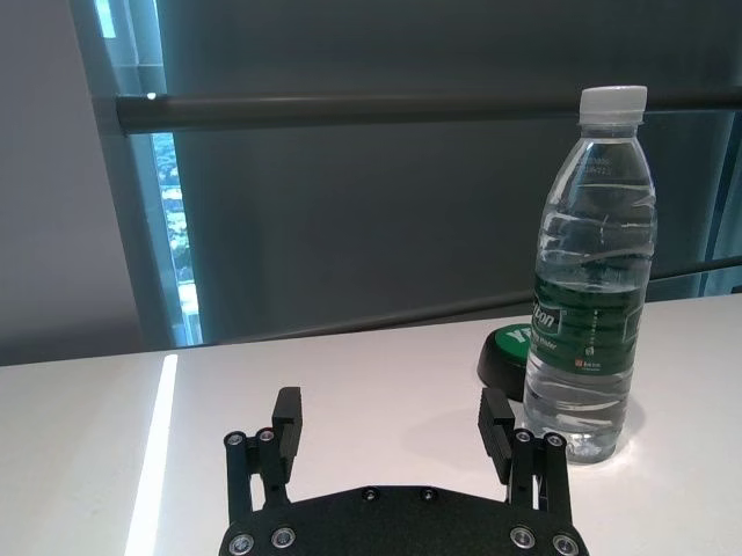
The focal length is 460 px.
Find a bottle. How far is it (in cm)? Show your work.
Pixel: (598, 220)
Edges: (536, 262), (646, 280)
Apparent size = sqrt((646 - 536)**2 + (280 - 262)**2) = 111 px
Real size ~ 6.1 cm
Depth = focal length * real size / apparent size = 460 * 6.1 / 111 = 25.3 cm
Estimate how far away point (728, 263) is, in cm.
103.7
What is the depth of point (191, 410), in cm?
36.0
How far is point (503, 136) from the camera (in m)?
0.964
